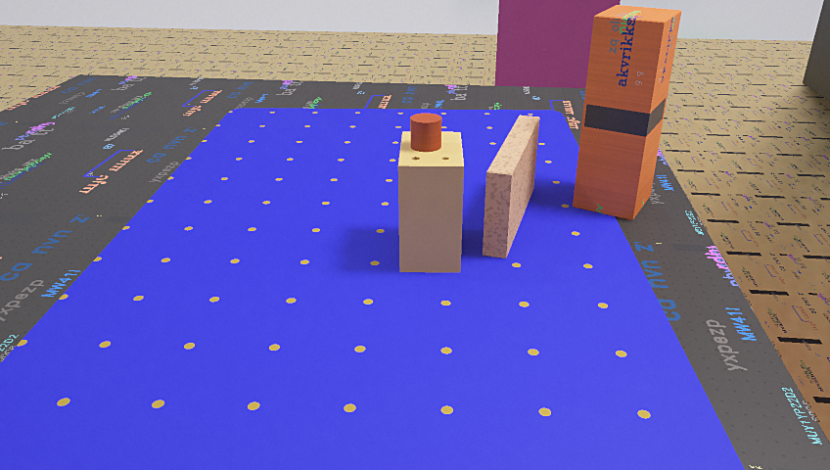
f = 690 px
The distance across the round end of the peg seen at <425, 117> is 2 centimeters.
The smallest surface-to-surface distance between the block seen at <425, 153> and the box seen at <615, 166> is 10 centimeters.
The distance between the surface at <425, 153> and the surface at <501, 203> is 6 centimeters.
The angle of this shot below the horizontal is 27 degrees.
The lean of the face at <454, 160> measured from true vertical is 90 degrees.
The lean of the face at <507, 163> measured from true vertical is 90 degrees.
